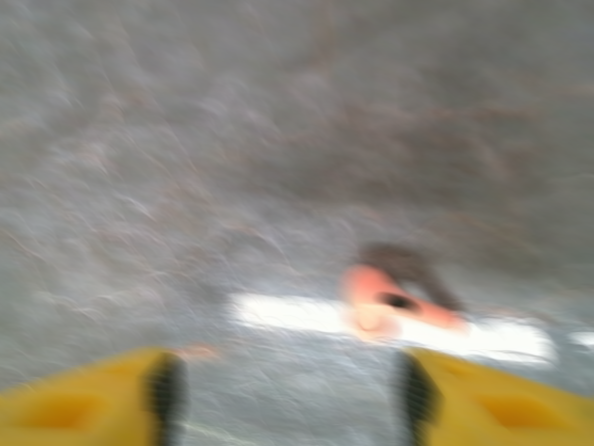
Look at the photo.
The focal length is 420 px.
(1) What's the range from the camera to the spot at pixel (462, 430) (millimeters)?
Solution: About 64 mm
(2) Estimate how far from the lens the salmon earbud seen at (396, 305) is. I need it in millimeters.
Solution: About 112 mm
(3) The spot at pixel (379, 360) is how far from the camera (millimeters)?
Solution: About 134 mm
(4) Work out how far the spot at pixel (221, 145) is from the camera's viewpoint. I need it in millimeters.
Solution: About 133 mm
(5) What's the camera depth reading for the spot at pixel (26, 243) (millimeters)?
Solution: About 181 mm
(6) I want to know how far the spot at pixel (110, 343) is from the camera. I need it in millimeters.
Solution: About 178 mm
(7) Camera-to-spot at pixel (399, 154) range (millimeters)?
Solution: About 114 mm
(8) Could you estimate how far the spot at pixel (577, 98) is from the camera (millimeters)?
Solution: About 96 mm
